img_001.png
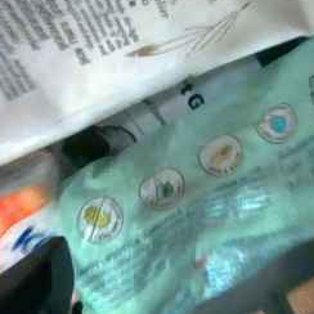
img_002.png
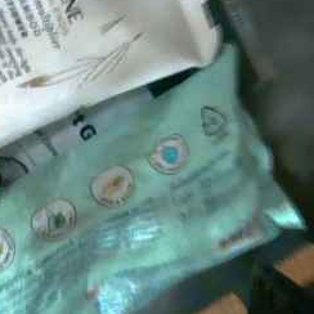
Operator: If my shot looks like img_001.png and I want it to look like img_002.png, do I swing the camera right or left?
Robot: right
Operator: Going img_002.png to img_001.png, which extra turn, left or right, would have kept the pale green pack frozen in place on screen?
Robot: right
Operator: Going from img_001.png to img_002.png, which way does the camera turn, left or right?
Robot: right
